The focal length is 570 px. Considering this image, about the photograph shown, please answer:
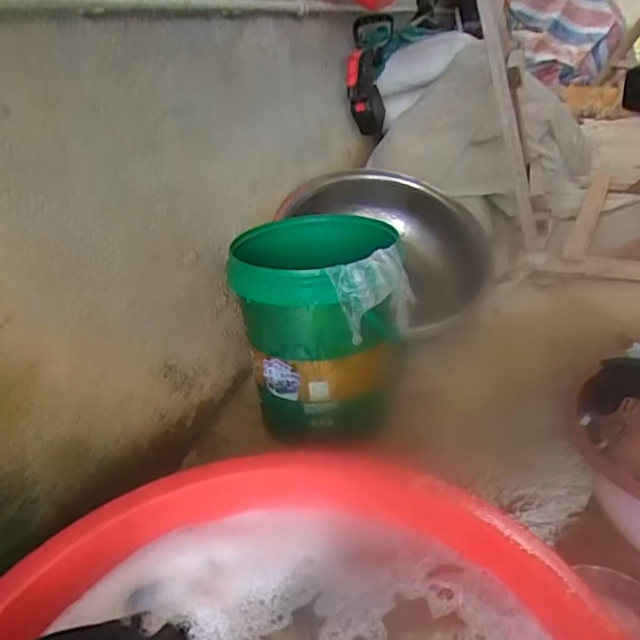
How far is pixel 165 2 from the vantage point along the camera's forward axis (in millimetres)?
812

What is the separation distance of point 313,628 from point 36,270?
21.53 inches

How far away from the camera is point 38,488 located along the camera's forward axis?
29.02 inches

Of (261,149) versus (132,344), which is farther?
(261,149)

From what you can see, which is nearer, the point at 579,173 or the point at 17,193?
the point at 17,193

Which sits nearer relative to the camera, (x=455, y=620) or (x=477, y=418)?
(x=455, y=620)

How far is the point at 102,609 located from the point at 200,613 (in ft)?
0.40

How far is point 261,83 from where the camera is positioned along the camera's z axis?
1.25 meters

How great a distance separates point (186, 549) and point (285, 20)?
1.03 meters

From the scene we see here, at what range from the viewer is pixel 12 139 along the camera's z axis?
673 mm

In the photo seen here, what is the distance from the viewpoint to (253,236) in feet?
3.41

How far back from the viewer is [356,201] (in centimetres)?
151.6

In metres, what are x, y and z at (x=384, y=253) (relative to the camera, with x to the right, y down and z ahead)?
(0.102, -0.105, 0.899)

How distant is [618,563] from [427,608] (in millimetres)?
335

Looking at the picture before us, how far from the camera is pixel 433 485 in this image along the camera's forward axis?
2.411 feet

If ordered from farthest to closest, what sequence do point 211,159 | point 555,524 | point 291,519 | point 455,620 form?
point 211,159 > point 555,524 > point 291,519 > point 455,620

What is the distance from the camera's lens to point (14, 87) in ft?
2.17

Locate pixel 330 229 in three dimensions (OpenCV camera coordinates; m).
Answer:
(0.021, -0.173, 1.098)

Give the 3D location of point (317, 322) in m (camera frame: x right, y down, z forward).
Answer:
(-0.004, 0.004, 0.897)

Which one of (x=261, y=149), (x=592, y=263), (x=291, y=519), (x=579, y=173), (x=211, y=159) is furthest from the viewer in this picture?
(x=579, y=173)

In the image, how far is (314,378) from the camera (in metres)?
0.96

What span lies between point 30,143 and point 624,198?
229.5 centimetres

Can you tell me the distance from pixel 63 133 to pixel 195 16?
0.30 m
